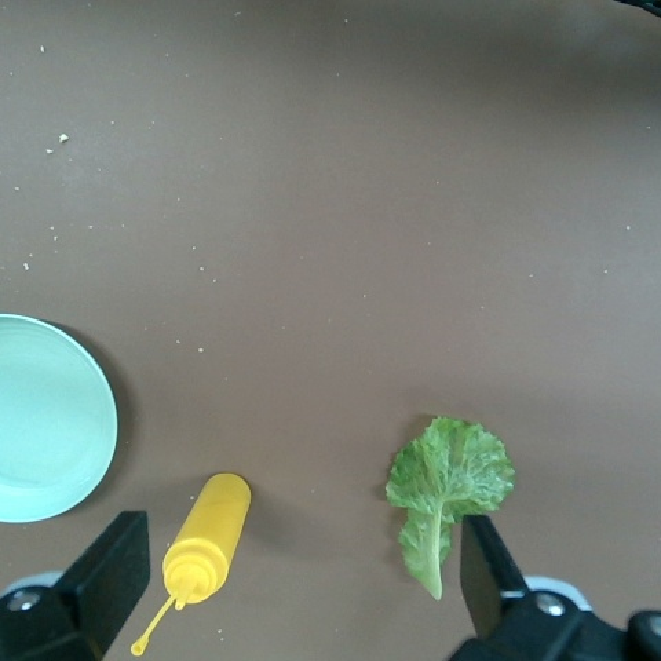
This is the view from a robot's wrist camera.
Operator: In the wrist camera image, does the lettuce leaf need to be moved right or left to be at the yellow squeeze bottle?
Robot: Left
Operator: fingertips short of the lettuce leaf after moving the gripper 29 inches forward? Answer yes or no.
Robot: No
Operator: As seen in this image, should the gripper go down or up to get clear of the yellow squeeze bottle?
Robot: Up
